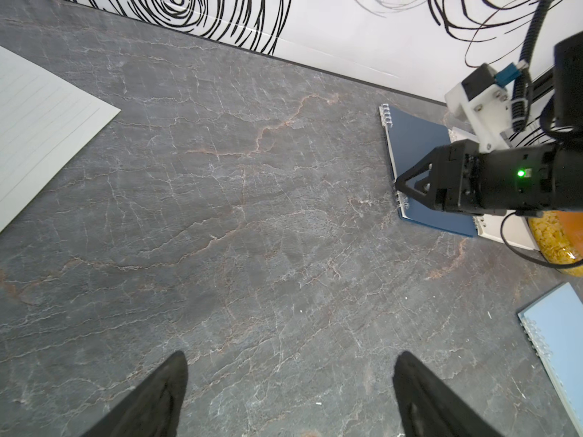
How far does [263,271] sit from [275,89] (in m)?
0.243

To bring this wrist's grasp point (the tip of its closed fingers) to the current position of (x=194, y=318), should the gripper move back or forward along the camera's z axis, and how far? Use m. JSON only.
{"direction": "forward", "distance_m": 0.104}

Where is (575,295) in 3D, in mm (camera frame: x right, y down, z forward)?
(494, 126, 418)

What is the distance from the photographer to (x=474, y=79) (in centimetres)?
25.9

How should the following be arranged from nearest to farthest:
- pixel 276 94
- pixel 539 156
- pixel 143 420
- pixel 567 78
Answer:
pixel 143 420 → pixel 567 78 → pixel 539 156 → pixel 276 94

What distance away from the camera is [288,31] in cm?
38.2

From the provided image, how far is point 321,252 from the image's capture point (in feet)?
0.881

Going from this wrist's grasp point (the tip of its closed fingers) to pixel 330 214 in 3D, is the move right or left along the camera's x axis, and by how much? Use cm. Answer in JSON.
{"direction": "right", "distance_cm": 4.6}

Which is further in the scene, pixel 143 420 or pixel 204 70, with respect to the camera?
pixel 204 70

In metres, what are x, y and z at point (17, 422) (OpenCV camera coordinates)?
(-0.163, 0.114, 0.145)

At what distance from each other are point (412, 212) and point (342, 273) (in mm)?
153

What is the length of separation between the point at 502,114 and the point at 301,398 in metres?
0.324

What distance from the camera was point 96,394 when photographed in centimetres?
16.2

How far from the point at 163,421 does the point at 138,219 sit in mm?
174

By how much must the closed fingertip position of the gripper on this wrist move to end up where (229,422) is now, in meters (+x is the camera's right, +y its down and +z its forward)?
(-0.047, 0.092, 0.086)

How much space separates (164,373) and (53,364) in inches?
5.79

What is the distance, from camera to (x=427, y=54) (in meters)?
0.458

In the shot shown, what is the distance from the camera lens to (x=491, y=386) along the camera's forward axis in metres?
0.284

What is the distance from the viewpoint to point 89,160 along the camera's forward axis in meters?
0.217

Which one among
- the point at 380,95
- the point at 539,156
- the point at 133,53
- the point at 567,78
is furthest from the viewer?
the point at 380,95

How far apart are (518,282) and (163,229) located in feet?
1.660

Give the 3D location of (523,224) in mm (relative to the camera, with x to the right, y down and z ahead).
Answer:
(426, 11, 444)

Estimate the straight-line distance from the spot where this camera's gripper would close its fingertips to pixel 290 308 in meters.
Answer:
0.140

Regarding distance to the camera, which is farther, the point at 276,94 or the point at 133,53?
the point at 276,94

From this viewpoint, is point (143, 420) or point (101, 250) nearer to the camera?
point (143, 420)

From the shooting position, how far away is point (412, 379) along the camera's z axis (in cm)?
8.0

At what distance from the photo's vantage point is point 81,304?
17.7cm
